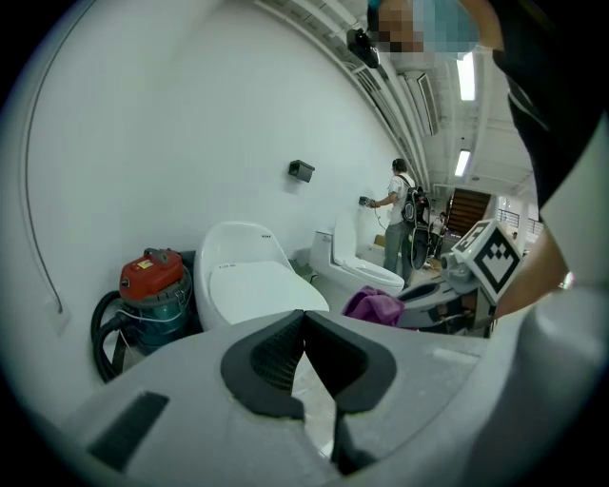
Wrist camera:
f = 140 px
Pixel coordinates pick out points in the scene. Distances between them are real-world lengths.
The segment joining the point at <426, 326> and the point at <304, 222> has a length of 123 cm.
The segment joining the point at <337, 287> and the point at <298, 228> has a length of 61 cm.
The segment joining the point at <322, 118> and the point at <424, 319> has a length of 161 cm.
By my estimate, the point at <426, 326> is 13 cm from the camera.
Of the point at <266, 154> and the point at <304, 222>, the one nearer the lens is the point at <266, 154>.
